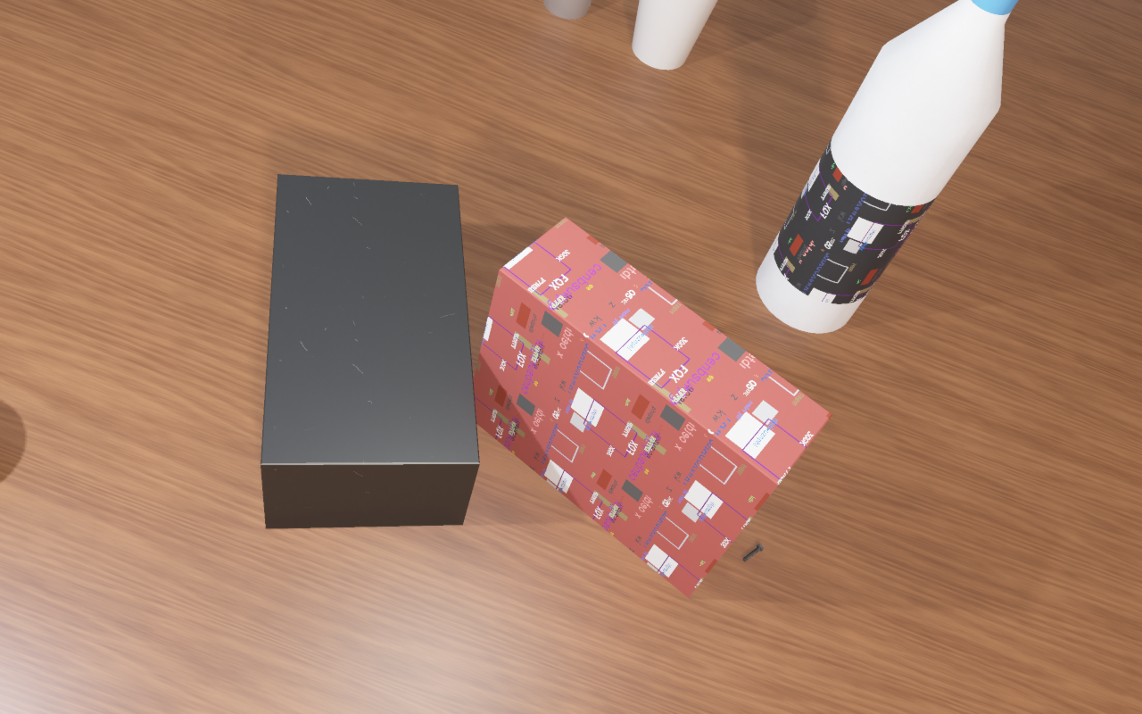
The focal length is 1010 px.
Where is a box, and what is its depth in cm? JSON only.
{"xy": [368, 358], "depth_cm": 63.1}
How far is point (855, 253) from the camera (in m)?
0.759
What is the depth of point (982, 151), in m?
1.033
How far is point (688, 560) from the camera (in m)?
0.649
